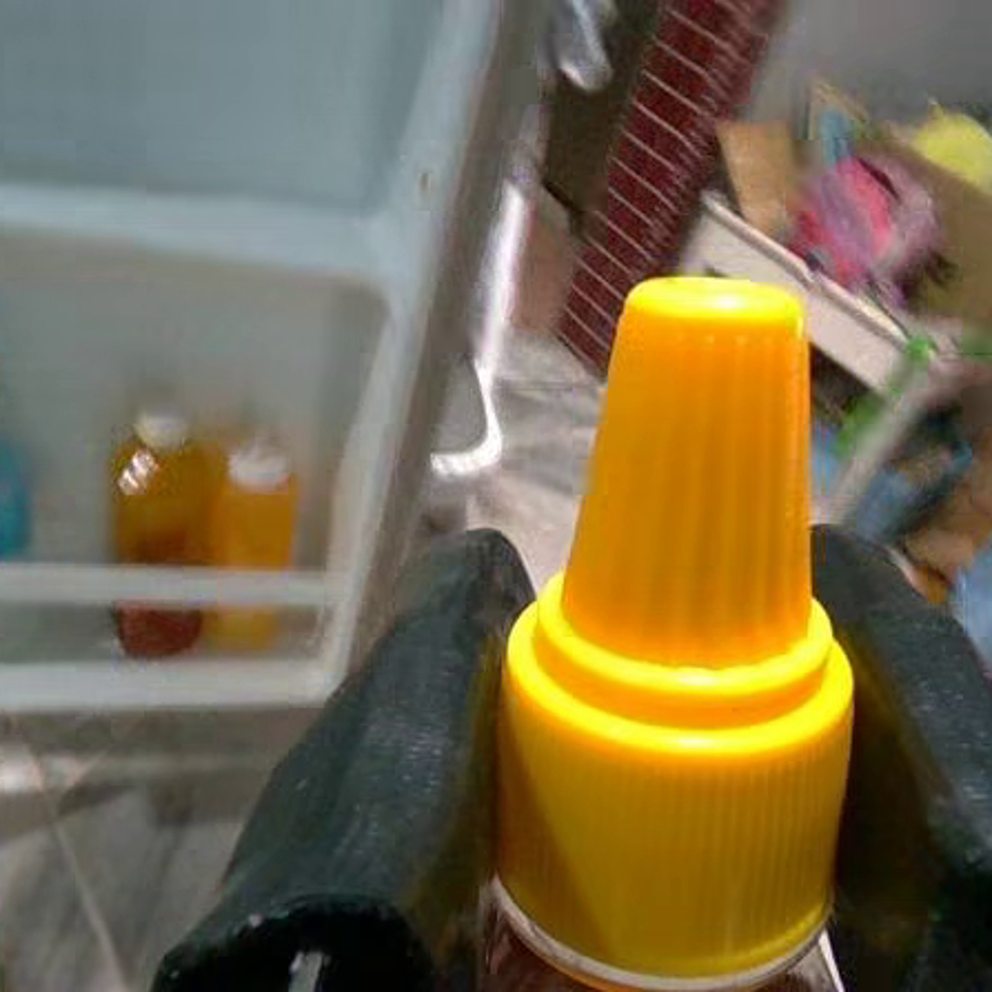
The yellow cap located at (673, 724) is where the bottle needs to go. Does it have to move closer to the camera or farther from the camera? -> Closer.
Compared to the bottle, is the yellow cap located at (673, 724) more to the left or to the right in this photo? -> Right.
If the fingers spread to 0.014 metres, is the yellow cap located at (673, 724) too wide for them? -> Yep.
Please state whether the bottle is down or up from the yellow cap located at (673, 724) in the image frame. -> Up.
